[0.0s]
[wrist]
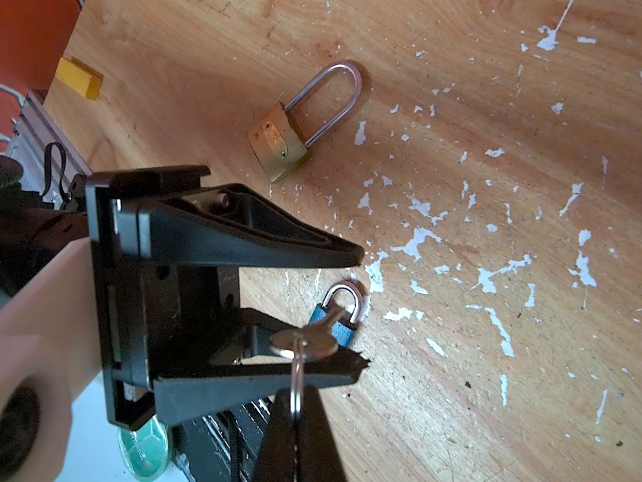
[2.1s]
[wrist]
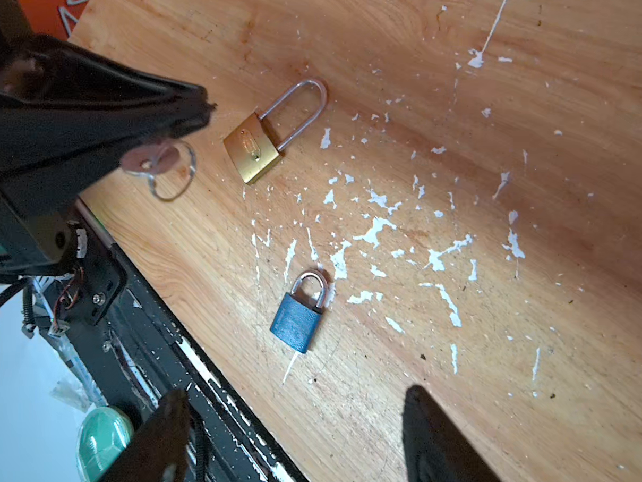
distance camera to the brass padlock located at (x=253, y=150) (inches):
14
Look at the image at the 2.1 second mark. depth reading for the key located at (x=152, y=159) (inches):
6
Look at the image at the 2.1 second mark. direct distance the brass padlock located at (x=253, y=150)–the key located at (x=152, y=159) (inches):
8
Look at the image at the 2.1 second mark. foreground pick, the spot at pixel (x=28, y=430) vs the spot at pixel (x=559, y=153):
spot at pixel (x=559, y=153)
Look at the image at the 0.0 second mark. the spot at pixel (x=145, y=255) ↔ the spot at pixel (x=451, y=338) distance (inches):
9
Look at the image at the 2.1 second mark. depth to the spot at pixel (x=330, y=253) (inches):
13
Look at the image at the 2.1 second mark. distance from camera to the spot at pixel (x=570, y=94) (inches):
11
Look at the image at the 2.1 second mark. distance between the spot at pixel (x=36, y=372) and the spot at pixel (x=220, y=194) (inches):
13
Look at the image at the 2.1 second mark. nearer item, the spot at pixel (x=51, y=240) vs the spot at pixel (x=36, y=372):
spot at pixel (x=51, y=240)
